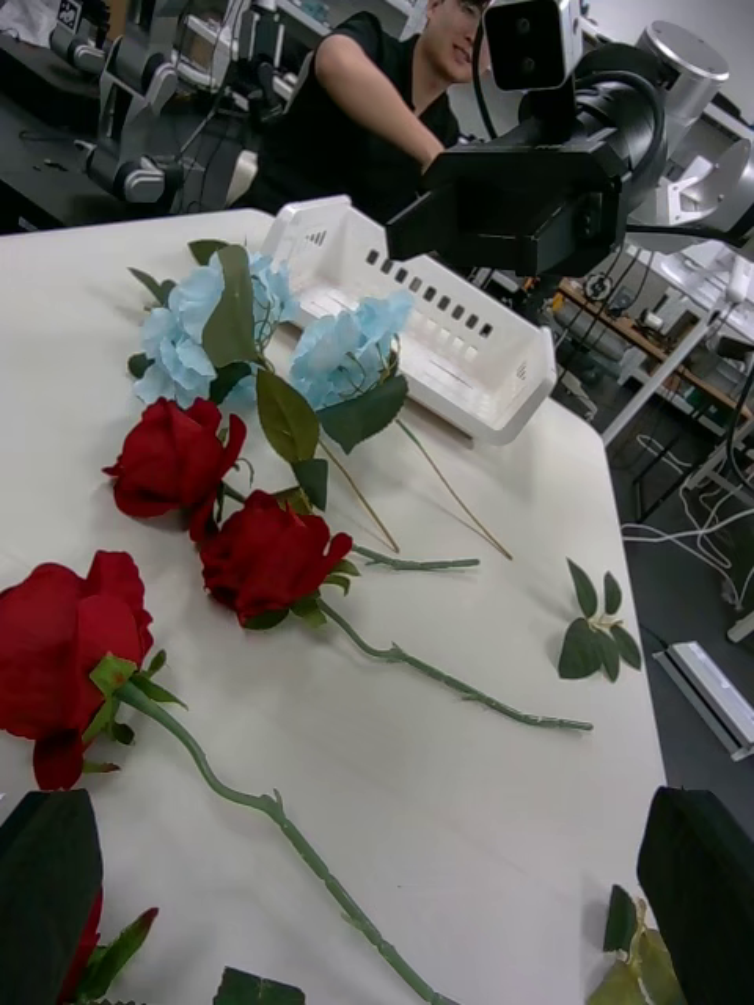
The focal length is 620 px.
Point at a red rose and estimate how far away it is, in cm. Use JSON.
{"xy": [168, 459], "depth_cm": 37.5}
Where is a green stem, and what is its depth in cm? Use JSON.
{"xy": [393, 654], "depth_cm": 41.5}
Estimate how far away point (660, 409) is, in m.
4.705
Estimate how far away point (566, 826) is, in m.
0.381
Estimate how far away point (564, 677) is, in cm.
49.8
